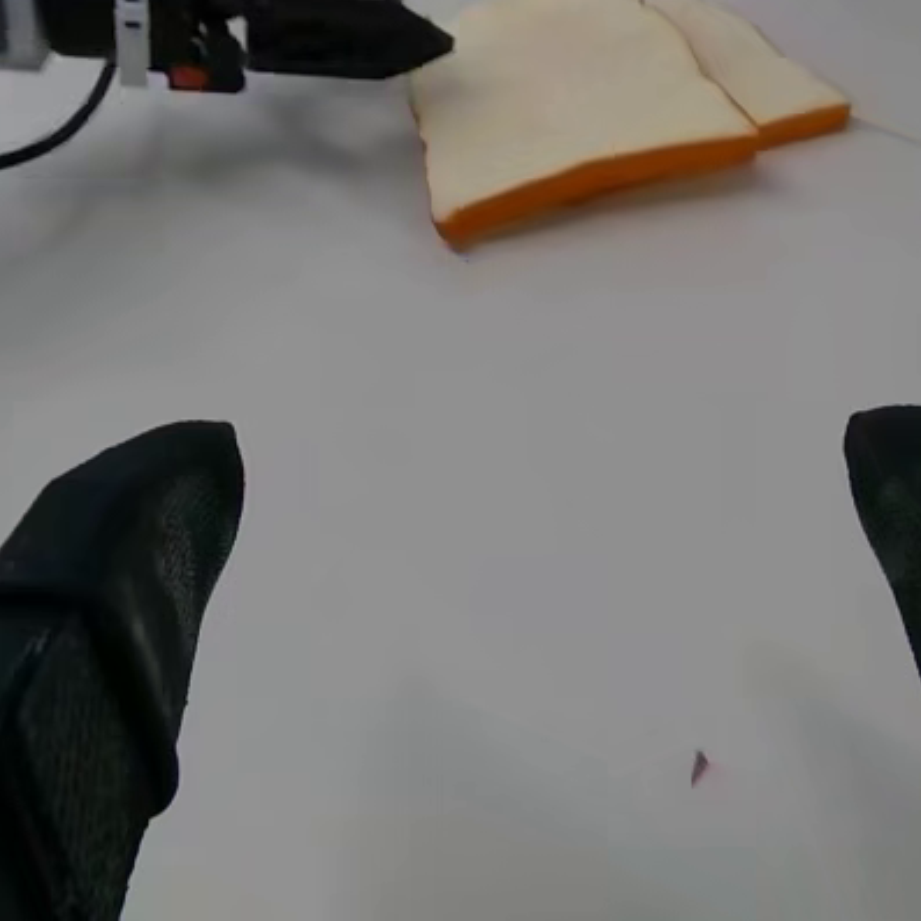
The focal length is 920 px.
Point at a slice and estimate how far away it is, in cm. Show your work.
Position in the image: (569, 96)
Endpoints: (424, 138), (694, 55)
Size in pixels = sqrt((694 - 424)^2 + (138 - 55)^2) = 282 px
True size: about 11.1 cm
Distance from the camera = focal length * true size / size in pixels = 920 * 11.1 / 282 = 36.2 cm
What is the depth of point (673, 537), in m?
0.22
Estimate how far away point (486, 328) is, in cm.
27.5
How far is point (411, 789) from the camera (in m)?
0.18
